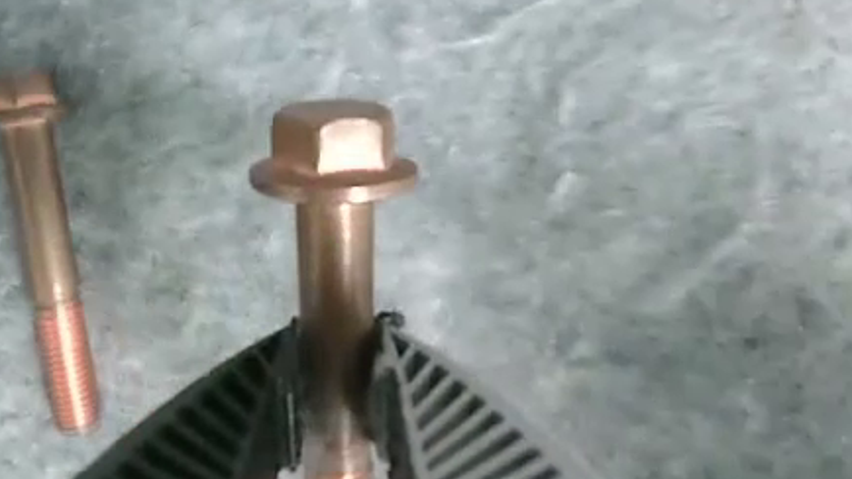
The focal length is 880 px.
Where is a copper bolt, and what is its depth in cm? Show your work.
Position in the image: (24, 106)
Edges: (17, 76), (59, 429)
Size in the image = √((59 − 17)² + (429 − 76)²) = 355 px
Real size ≈ 7.2 cm
Distance from the camera = focal length × real size / size in the image = 880 × 7.2 / 355 = 17.8 cm
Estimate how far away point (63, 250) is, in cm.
17.8
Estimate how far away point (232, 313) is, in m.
0.19
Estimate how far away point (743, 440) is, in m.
0.19
